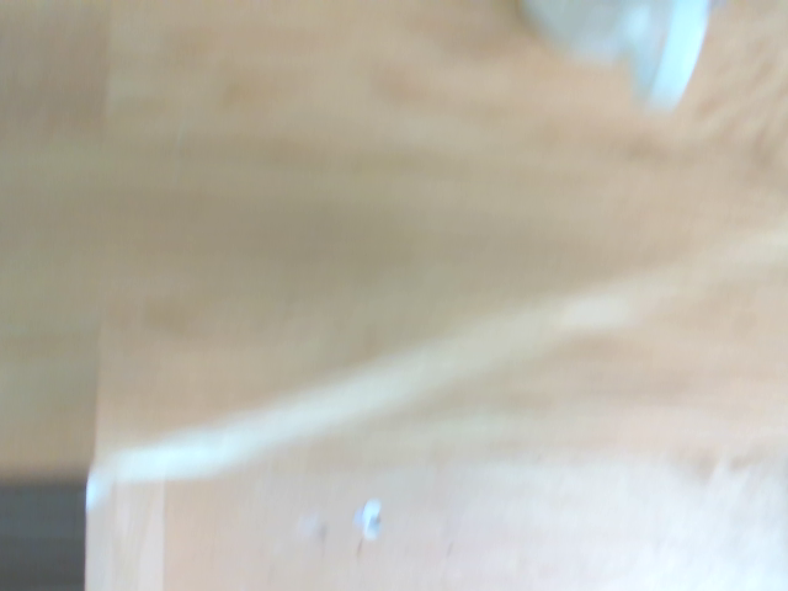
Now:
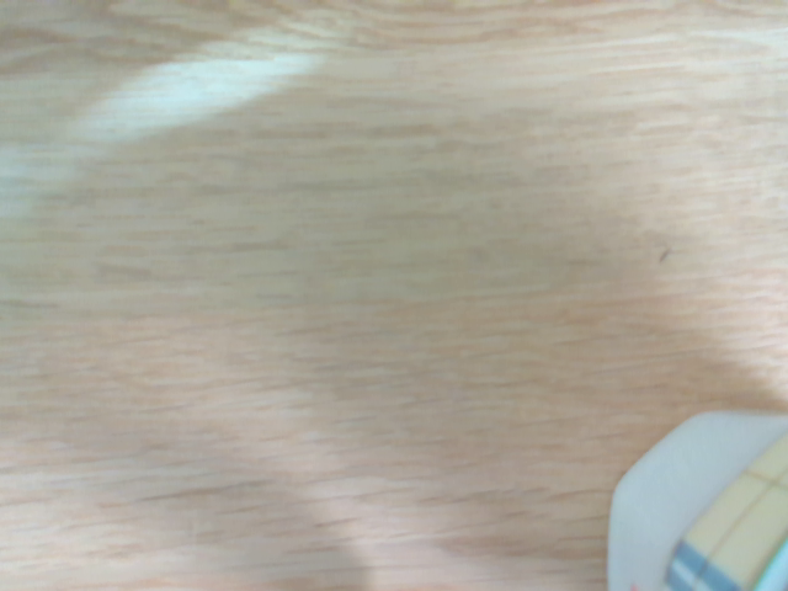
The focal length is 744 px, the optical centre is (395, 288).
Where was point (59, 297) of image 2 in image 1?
out of view
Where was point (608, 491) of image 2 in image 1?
out of view
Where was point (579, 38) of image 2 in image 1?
out of view
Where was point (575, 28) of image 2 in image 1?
out of view
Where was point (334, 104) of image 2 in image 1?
out of view
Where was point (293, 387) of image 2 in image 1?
out of view
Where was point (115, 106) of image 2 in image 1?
out of view
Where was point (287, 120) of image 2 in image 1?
out of view
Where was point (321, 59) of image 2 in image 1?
out of view
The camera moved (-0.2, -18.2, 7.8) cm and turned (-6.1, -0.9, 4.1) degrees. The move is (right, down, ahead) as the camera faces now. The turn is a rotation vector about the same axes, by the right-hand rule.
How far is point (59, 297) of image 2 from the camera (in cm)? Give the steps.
Match in image 1: out of view, so can't triangulate
Depth by eye: about 16.5 cm
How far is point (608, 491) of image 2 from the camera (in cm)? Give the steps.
Match in image 1: out of view, so can't triangulate
Depth by eye: about 16.8 cm
